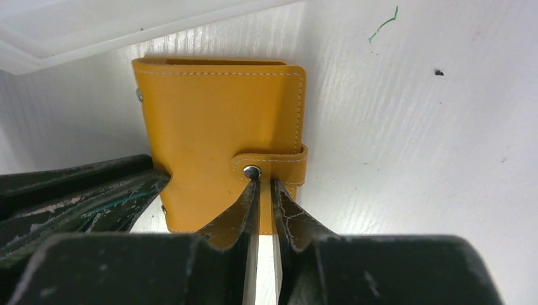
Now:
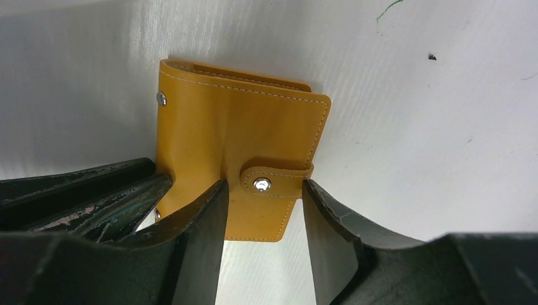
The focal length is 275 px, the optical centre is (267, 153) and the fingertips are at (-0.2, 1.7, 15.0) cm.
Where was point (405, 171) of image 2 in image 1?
[426, 193]
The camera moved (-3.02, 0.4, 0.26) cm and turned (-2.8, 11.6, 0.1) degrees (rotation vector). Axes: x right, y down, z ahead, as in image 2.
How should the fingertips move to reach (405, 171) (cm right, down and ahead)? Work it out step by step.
Match in image 1: (426, 193)
Lens distortion: small
Corrected for the turn = (426, 193) rotated by (2.8, -11.6, -0.1) degrees = (358, 176)
Shift in x = 358 − 405 = -47 px
Pixels from centre = 358 − 267 = 91 px
Depth = (focal length × move right − pixels from centre × move ahead) / shift = (275 × (-3.02) − 91 × 0.26) / (-47) = (-830.5 − 23.66) / (-47) = -854.16 / (-47) = 18.2 cm
Right of the camera = (x − centre x) × depth / focal length = (405 − 267) × 18.2 / 275 = 9.1 cm
Down from the camera = (y − centre y) × depth / focal length = (171 − 153) × 18.2 / 275 = 1.2 cm
Offset = (right, down, depth) − fingertips = (9.1, 1.2, 18.2) − (-0.2, 1.7, 15.0) = (9.3, -0.5, 3.2) cm
If I closed now, would that point be between the fingertips? no
